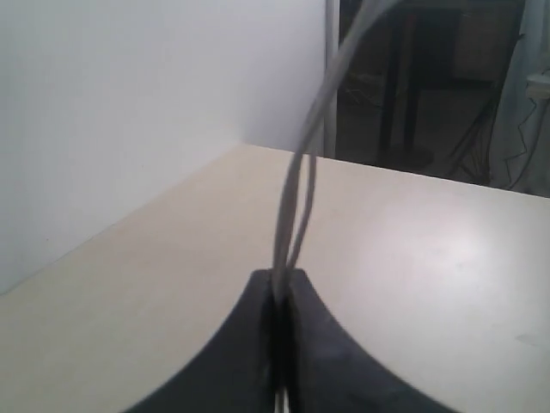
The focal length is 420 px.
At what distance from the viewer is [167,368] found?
1.626 feet

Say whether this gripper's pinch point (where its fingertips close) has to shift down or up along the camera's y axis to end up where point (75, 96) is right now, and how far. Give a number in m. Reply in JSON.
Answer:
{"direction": "up", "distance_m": 0.170}

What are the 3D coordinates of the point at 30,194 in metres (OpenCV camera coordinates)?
(-0.354, 0.011, 0.623)

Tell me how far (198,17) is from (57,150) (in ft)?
1.304

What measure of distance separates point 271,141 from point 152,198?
1.604 ft

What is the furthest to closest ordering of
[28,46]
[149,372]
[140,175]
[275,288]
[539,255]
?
1. [140,175]
2. [539,255]
3. [28,46]
4. [149,372]
5. [275,288]

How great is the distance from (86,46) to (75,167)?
0.613 ft

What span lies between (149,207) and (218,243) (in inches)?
7.71

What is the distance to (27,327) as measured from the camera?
56.5cm

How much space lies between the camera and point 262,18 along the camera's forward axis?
106.9 centimetres

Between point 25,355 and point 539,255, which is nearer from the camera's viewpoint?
point 25,355

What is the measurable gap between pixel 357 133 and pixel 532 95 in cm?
159.1

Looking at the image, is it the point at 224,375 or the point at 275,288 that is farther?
the point at 275,288

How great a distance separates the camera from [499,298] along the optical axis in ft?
1.864

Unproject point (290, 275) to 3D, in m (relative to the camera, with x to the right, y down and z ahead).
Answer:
(0.004, 0.023, 0.111)

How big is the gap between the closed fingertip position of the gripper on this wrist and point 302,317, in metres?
0.032

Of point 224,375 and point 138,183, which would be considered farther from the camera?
point 138,183

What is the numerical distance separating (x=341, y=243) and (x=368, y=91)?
290.7 centimetres

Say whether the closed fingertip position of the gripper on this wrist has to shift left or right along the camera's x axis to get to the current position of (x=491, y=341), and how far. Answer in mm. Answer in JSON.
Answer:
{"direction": "right", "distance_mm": 258}

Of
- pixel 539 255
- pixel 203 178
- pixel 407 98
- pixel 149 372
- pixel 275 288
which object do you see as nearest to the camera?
pixel 275 288

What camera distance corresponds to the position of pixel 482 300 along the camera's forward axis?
22.30 inches

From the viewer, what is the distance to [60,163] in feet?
2.148

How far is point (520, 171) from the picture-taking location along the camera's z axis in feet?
5.481

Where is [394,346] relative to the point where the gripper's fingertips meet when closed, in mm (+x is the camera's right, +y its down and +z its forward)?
(142, 157, 388)

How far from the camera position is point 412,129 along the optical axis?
2.666 meters

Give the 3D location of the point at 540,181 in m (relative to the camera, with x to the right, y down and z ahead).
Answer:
(1.164, -0.023, 1.860)

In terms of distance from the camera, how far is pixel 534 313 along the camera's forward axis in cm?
54.2
